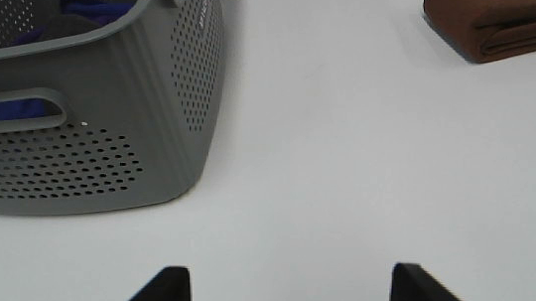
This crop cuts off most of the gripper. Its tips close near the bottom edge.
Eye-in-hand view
Query: Move the end effector until it points at the grey basket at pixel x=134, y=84 — how far in each direction, sideways and vertical (inches)?
Result: Left by 4.2in, up by 0.2in.
Query: how far away is the grey basket from the camera in this shot
[inches]
Result: Approx. 13.8in.
